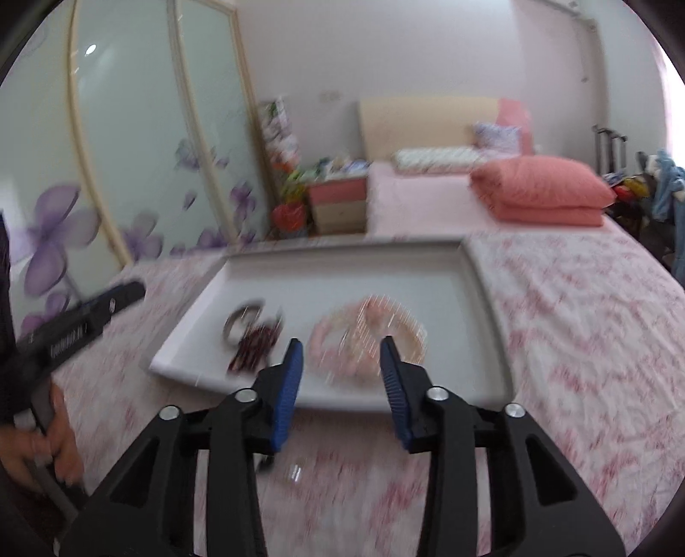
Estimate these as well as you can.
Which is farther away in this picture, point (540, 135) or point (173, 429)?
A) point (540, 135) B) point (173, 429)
A) point (540, 135)
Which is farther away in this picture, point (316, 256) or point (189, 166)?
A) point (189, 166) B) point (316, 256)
A) point (189, 166)
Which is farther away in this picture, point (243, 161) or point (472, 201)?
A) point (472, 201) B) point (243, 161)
B) point (243, 161)
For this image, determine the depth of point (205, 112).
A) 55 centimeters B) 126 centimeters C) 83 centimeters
B) 126 centimeters
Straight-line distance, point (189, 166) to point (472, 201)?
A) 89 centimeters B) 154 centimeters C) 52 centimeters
B) 154 centimeters
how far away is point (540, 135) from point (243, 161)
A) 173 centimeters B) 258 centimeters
B) 258 centimeters
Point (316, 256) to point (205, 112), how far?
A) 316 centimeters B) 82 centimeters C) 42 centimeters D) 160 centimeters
D) 160 centimeters
